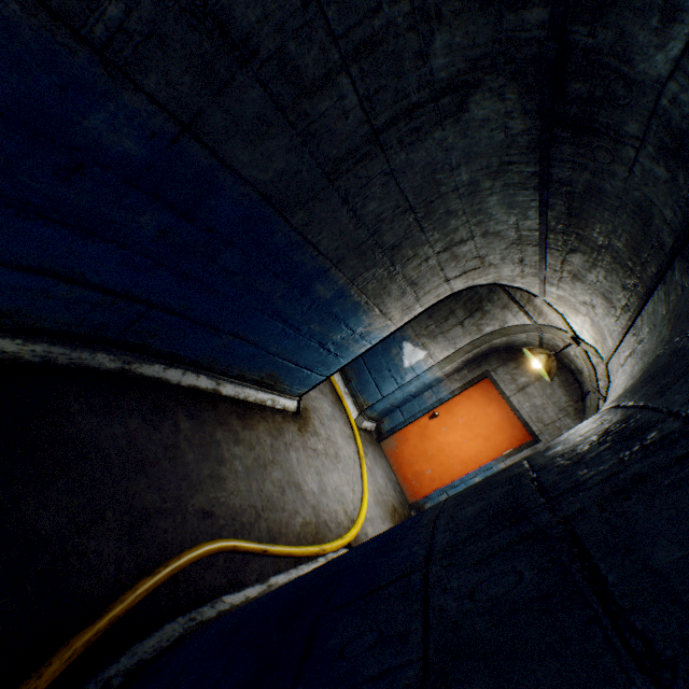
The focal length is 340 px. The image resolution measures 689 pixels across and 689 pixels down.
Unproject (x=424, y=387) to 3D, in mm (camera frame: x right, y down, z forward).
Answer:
(1308, 693, 5617)

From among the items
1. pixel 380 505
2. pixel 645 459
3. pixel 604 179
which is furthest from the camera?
pixel 380 505

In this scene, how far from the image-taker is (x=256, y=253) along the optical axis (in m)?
2.17

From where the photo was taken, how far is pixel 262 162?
1.69 meters

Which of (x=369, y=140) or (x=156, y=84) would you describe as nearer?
(x=156, y=84)

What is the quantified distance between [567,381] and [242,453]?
4.52 meters

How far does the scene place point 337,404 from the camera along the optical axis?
5484 millimetres

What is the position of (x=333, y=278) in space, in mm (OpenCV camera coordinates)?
(-88, -514, 2672)

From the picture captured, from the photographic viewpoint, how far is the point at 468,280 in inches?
135

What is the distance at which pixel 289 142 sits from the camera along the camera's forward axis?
168 centimetres

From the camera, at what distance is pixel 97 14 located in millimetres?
991

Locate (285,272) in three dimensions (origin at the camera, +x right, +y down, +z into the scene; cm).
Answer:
(-41, -50, 242)

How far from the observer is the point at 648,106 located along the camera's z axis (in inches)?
52.7

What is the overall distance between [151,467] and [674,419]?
251cm

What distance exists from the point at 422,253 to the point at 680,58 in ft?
5.88

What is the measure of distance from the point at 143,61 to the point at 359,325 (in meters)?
2.47

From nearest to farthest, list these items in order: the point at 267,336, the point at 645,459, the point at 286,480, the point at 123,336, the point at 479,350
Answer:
the point at 645,459
the point at 123,336
the point at 267,336
the point at 286,480
the point at 479,350

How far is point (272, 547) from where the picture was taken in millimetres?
2547

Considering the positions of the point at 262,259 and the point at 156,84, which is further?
the point at 262,259

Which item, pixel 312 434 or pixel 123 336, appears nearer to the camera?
pixel 123 336

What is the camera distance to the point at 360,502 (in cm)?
420

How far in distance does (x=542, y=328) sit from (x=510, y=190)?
261 centimetres

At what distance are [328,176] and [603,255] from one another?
187cm
